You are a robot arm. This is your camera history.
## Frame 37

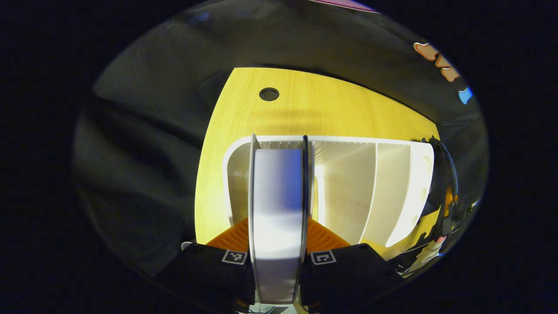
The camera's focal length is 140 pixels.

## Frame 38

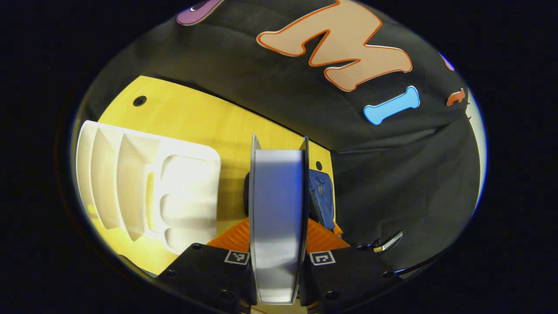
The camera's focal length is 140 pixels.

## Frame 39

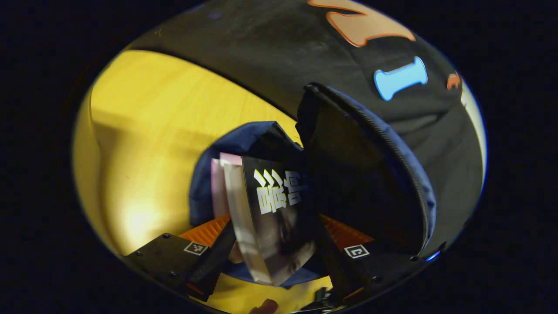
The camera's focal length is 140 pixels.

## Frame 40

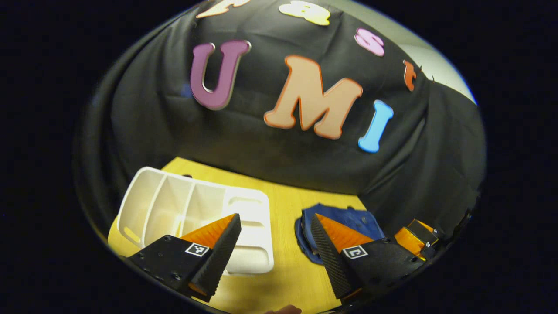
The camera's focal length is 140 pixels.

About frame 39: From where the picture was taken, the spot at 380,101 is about 25 centimeters away.
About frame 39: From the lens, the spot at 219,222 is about 11 centimeters away.
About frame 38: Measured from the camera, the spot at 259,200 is 9 centimeters away.
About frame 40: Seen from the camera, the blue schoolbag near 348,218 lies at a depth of 49 centimeters.
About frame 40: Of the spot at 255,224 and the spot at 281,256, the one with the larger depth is the spot at 281,256.
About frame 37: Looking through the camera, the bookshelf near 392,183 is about 19 centimeters away.
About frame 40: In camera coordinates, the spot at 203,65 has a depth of 35 centimeters.
